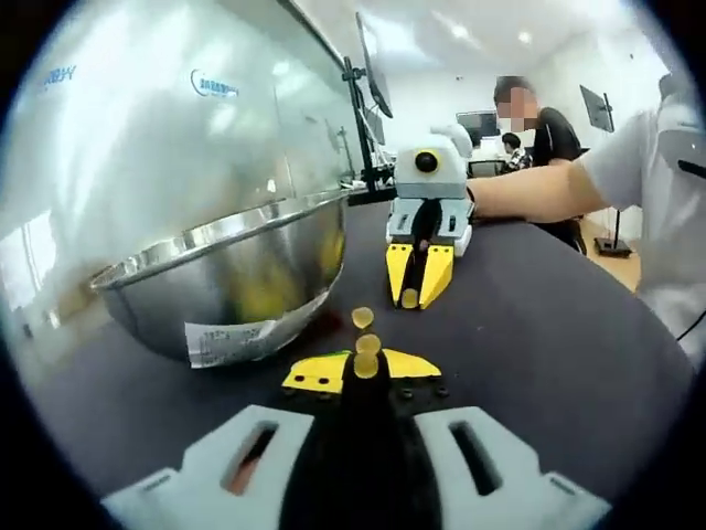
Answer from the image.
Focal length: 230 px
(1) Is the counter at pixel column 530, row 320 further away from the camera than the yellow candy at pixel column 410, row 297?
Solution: no
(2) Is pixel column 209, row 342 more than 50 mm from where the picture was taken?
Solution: yes
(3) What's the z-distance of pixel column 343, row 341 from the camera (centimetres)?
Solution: 15.5 cm
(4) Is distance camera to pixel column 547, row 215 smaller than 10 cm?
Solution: no
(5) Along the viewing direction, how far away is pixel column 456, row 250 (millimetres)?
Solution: 201 mm
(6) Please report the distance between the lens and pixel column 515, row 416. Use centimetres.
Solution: 7.0 cm
